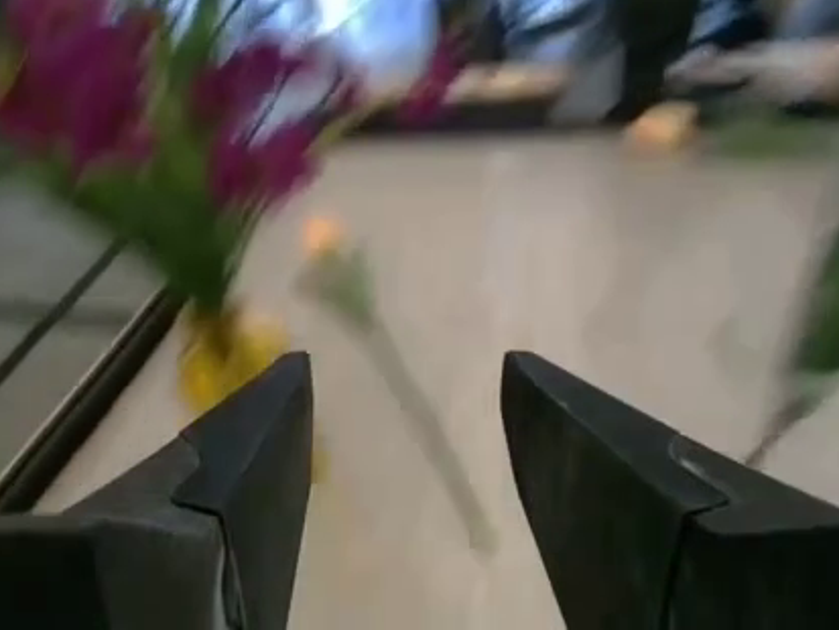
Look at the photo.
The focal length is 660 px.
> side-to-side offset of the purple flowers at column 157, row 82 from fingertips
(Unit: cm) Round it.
Left by 8 centimeters
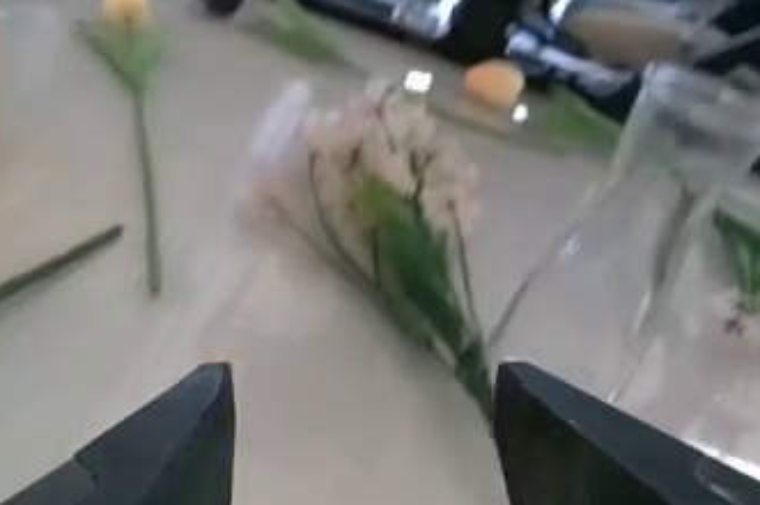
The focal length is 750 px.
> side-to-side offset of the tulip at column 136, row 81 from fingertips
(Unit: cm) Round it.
Left by 12 centimeters
